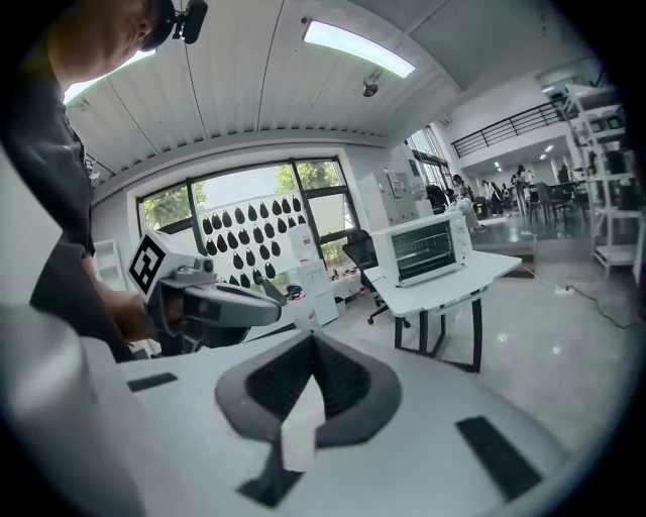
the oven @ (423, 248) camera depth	0.6 m
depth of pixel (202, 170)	1.8 m
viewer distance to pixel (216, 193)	2.0 m
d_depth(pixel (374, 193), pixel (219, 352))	2.2 m
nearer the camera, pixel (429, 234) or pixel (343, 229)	pixel (429, 234)
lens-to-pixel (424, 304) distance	0.5 m
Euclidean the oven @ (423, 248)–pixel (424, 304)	0.3 m
